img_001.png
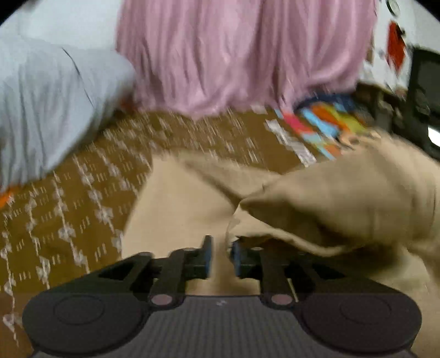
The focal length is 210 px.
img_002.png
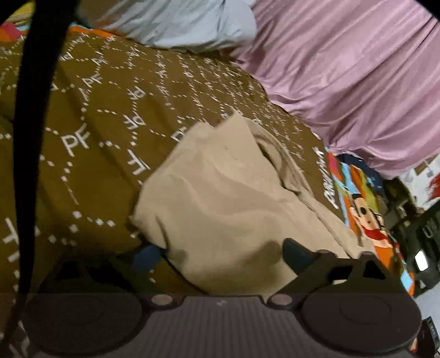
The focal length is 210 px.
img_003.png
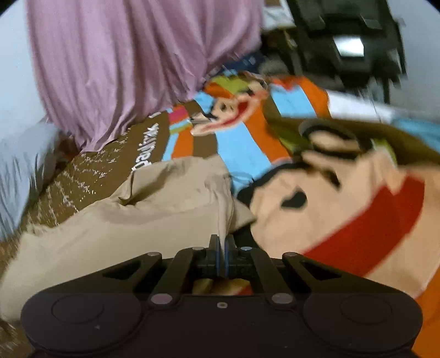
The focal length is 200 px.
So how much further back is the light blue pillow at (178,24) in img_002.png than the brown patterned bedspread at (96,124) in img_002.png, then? 11.1 in.
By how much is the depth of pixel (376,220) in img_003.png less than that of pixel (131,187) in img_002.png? 1.4 in.
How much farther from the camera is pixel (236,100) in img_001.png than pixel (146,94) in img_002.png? 29.0 in.
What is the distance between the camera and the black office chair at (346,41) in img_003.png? 21.2 in.
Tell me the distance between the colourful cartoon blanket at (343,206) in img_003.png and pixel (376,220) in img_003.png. 1.6 in.
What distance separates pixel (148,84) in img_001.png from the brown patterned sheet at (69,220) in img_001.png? 39.4 in.
